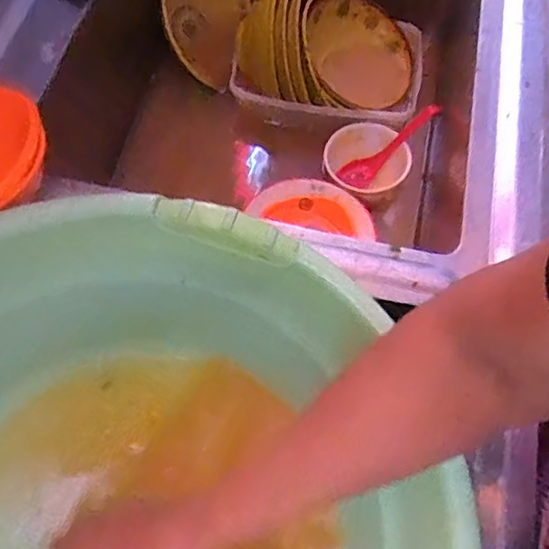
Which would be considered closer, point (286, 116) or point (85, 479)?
point (85, 479)

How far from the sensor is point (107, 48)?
2.365 ft

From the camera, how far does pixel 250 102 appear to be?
737 millimetres

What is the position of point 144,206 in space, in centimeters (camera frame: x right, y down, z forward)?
(-10.1, -5.3, 42.6)

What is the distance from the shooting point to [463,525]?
0.362 meters

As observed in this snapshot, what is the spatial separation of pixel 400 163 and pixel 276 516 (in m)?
0.507

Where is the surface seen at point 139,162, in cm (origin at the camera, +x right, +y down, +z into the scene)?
(-19.4, -16.0, 79.3)

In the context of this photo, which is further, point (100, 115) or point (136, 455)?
point (100, 115)

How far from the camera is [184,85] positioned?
0.772m

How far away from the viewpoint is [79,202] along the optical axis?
0.415 meters

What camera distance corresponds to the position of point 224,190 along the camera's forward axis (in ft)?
2.735

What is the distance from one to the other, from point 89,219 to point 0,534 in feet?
0.987

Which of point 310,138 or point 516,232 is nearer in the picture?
point 516,232

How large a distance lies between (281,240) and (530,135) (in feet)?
0.893

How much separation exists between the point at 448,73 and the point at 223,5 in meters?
0.383

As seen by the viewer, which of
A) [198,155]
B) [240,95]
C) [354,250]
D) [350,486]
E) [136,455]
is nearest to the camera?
[350,486]

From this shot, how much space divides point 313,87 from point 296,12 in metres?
0.091

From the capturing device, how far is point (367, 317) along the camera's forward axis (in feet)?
1.376

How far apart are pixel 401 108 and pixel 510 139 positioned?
247mm

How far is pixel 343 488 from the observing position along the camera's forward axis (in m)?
0.322

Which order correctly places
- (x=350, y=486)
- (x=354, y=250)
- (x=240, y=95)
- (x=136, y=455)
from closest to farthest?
(x=350, y=486), (x=354, y=250), (x=136, y=455), (x=240, y=95)

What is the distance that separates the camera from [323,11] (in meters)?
0.734

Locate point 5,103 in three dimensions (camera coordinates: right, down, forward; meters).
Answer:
(-0.209, -0.133, 0.429)
